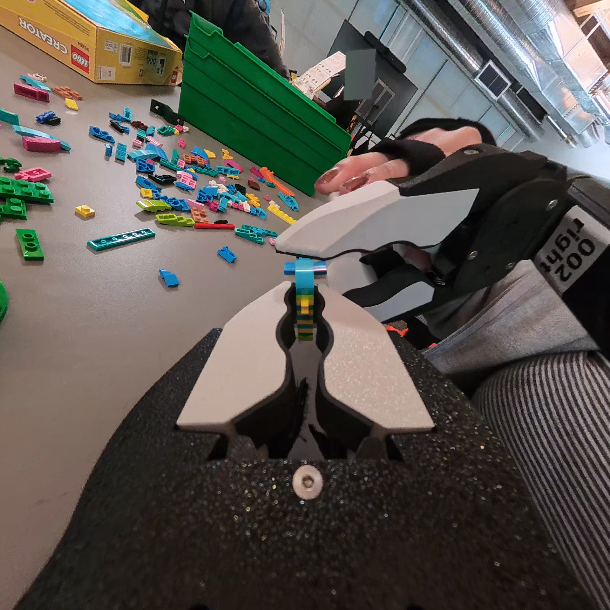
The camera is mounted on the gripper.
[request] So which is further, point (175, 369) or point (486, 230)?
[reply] point (486, 230)
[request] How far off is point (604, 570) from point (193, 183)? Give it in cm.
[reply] 42.7 centimeters
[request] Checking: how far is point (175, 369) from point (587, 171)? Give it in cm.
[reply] 649.6 centimeters
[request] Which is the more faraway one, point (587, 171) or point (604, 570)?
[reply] point (587, 171)
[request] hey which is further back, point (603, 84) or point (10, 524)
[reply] point (603, 84)
